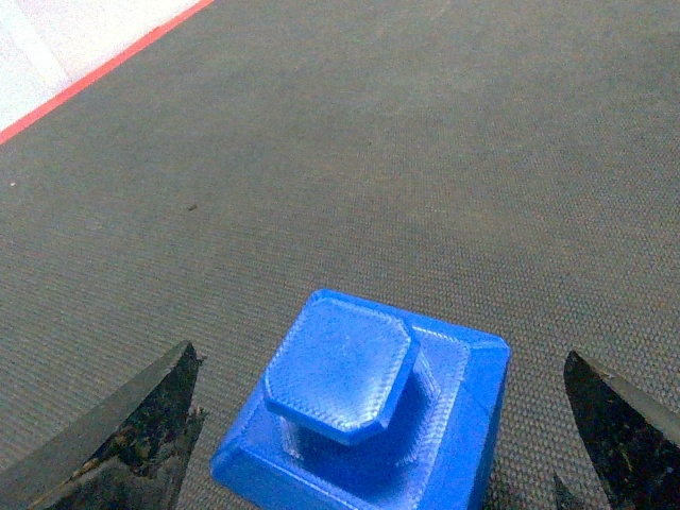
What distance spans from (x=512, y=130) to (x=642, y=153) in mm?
68

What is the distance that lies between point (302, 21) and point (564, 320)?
1.449ft

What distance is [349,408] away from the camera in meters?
0.066

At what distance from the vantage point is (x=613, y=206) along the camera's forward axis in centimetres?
19.5

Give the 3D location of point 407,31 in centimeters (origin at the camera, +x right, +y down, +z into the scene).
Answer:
(5.9, -21.5, 38.9)

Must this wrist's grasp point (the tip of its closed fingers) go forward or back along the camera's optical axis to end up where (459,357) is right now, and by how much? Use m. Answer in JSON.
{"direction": "back", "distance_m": 0.018}

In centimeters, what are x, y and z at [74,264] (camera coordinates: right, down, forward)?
(-15.9, -0.1, 25.4)

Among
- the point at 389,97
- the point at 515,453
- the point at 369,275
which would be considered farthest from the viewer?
the point at 389,97

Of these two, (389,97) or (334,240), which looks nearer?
(334,240)

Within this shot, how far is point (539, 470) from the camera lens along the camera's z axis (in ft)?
0.430

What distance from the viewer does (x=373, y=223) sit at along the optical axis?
8.73 inches

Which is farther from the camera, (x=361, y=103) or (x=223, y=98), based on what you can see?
(x=223, y=98)

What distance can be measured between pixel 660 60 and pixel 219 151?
297 millimetres

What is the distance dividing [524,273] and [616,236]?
45 mm

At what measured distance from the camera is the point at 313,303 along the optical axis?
8.1cm

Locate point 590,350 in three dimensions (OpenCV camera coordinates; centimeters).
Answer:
(8.9, 3.1, 15.3)

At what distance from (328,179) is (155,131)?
0.185 metres

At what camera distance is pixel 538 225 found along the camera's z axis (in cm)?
19.7

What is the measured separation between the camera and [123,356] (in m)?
0.198

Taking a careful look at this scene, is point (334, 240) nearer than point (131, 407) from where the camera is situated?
No

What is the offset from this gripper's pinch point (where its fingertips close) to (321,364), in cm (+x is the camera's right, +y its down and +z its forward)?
(-1.2, -0.6, -2.8)

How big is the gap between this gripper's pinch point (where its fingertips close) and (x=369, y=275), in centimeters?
10.0

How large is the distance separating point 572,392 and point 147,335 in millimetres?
180

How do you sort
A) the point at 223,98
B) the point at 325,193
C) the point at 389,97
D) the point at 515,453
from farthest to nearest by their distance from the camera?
the point at 223,98 > the point at 389,97 > the point at 325,193 > the point at 515,453

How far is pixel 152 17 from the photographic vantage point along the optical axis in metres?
0.581

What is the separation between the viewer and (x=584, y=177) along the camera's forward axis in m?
0.212

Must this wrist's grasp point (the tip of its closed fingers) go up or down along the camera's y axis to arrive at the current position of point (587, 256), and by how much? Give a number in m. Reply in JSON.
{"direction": "up", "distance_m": 0.026}
